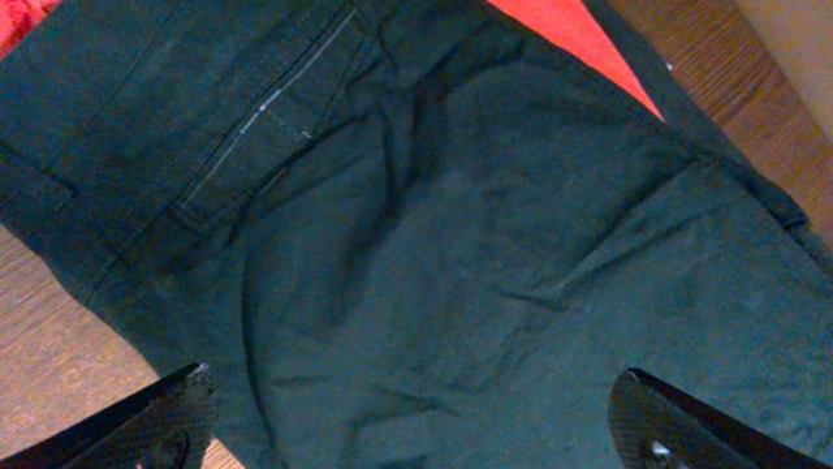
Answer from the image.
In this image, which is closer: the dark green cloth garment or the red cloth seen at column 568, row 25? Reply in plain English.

It looks like the dark green cloth garment is nearer.

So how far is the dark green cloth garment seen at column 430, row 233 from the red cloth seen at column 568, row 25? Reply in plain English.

It comes to 6.3 inches.

